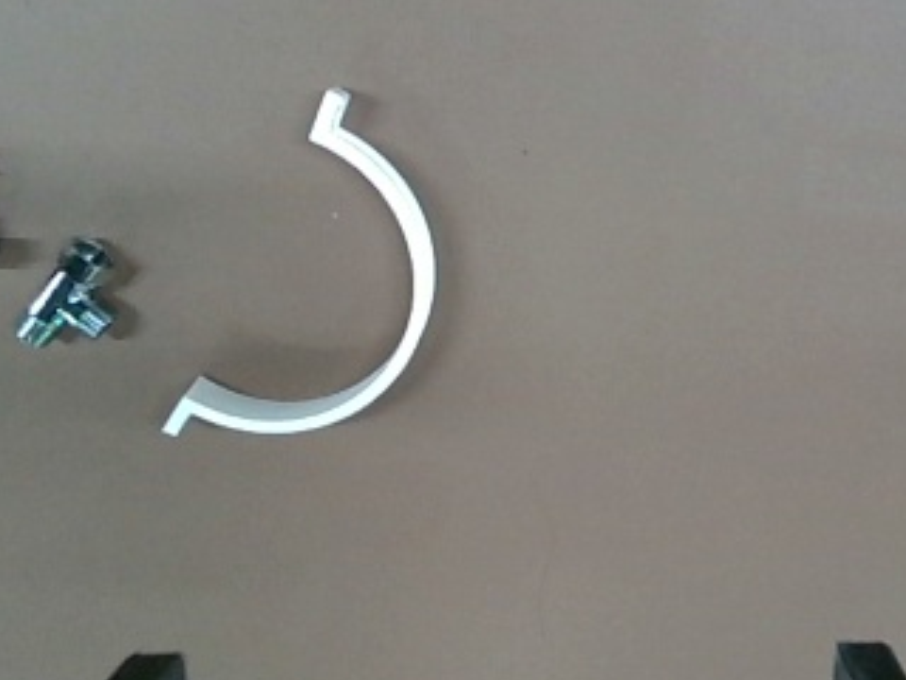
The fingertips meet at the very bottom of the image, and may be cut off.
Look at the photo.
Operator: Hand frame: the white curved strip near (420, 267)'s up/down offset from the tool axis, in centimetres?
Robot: up: 2.4
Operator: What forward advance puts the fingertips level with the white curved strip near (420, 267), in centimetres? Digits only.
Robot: 38.4
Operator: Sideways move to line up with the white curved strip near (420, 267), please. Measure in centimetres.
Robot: left: 7.3
